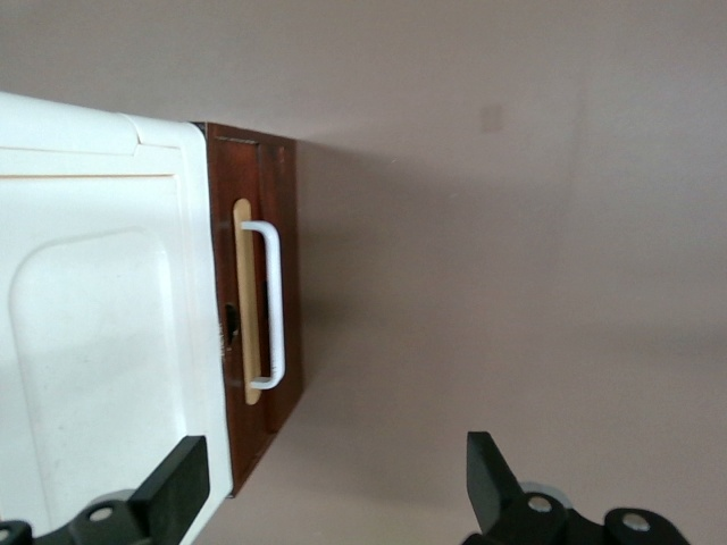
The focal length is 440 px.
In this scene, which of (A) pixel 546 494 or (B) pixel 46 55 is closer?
(A) pixel 546 494

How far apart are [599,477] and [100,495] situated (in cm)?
57.9

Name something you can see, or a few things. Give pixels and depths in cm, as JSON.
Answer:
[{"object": "pale wood strip", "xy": [244, 300], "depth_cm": 42.0}]

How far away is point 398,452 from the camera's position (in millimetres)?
624

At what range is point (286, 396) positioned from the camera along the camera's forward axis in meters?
0.551

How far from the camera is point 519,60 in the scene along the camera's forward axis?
0.476 m

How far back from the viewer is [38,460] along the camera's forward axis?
218mm

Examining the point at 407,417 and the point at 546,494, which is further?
the point at 407,417

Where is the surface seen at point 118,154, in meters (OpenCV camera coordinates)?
(-0.147, -0.073, 0.259)

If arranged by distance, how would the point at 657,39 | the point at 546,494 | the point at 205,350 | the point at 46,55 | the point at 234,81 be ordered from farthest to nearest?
the point at 46,55, the point at 234,81, the point at 657,39, the point at 205,350, the point at 546,494

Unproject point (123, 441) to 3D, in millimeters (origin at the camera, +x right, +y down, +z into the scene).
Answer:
(-153, 102, 275)

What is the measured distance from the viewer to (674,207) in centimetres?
48.3

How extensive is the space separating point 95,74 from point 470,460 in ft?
2.163

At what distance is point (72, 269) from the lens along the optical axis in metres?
0.232

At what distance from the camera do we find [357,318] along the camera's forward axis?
0.585 m

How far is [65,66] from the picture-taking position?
0.572 m

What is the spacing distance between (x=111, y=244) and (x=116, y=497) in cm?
17.4

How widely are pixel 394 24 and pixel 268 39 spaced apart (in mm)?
150
